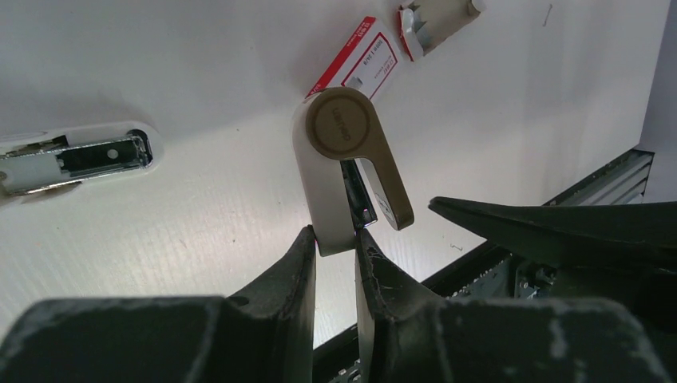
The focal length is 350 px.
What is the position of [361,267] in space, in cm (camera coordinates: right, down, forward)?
(0.6, 2.1, 9.9)

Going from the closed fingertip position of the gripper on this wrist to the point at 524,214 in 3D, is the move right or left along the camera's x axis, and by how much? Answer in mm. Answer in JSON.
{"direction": "right", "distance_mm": 82}

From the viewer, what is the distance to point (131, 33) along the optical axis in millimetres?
160

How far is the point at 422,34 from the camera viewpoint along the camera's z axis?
0.807 ft

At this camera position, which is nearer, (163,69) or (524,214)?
(524,214)

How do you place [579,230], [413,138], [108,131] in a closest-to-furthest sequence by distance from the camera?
[579,230], [108,131], [413,138]

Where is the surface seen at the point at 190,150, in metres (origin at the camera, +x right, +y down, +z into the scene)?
(-0.083, -0.024, 0.188)

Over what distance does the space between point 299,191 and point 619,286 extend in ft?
0.573

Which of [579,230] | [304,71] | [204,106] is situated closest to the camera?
[579,230]

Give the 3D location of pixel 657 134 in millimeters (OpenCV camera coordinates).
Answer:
(543, -103, 586)

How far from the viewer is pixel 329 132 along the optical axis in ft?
0.404

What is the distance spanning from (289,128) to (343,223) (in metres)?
0.103

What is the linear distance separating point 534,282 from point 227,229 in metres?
0.426

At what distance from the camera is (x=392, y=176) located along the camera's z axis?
0.133 metres

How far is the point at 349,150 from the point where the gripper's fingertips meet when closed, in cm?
4.1

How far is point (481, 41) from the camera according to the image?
0.951 ft

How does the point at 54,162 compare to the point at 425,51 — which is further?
the point at 425,51

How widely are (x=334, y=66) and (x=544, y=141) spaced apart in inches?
11.81

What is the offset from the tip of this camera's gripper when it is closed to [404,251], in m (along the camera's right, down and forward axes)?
(0.059, 0.034, 0.161)

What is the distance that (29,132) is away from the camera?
0.150 meters

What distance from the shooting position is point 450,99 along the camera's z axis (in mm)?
289

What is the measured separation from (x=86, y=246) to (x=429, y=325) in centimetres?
19.7

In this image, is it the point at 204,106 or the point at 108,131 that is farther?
the point at 204,106

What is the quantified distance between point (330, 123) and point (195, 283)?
0.482 ft

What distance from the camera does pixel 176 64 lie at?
0.173 metres

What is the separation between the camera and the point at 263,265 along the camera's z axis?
23.4cm

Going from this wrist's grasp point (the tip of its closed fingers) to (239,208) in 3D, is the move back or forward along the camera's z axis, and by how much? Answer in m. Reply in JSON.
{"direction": "forward", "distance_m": 0.064}
